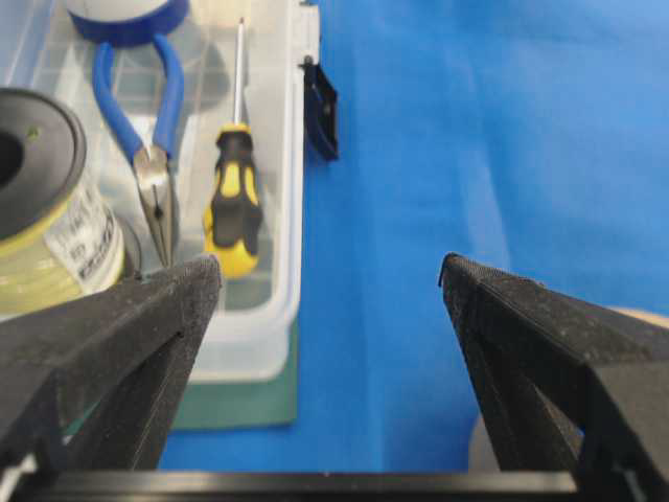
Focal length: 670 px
Find any box wall. Give the pixel, then the depth in cm.
<277, 314>, 23.1cm
